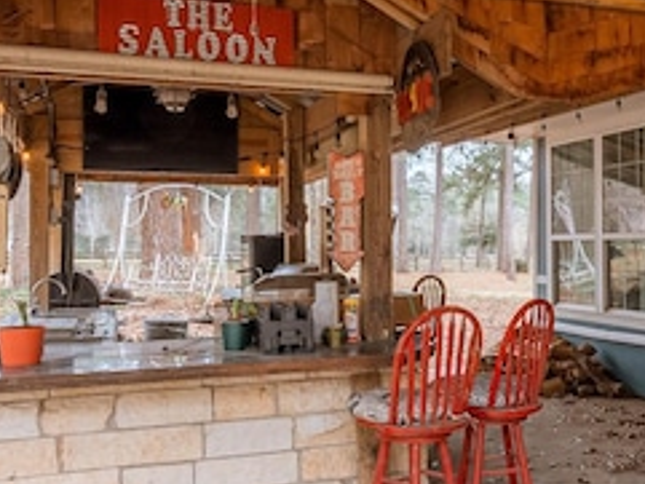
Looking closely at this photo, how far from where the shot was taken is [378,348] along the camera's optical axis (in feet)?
12.7

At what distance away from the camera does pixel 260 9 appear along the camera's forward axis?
3.99 meters

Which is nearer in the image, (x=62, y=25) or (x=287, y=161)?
(x=62, y=25)

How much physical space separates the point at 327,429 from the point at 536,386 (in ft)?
3.43

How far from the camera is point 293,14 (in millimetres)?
4032

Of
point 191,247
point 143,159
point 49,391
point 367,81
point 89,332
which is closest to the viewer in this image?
point 49,391

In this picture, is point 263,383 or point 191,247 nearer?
point 263,383

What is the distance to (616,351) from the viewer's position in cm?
706

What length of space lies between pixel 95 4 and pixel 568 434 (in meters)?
4.39

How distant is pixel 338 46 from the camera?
4091mm

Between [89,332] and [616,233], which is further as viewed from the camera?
[616,233]

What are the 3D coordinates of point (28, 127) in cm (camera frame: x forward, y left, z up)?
(715, 261, 104)

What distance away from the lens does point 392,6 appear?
396 cm

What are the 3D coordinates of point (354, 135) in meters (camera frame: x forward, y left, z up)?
(4.71, -0.22, 0.66)

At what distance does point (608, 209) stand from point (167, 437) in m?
5.12

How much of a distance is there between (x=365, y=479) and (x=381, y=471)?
0.55 m

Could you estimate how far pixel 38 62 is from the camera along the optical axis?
374 centimetres

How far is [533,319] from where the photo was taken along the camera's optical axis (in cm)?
328

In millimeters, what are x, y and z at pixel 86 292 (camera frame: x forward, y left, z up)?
(8131, 2391, -530)

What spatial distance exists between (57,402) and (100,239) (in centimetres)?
1956

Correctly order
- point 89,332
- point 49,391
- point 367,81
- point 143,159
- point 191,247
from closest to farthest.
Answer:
point 49,391 → point 367,81 → point 89,332 → point 143,159 → point 191,247

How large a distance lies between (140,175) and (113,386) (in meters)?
4.33

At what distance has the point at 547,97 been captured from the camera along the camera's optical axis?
4.37 metres
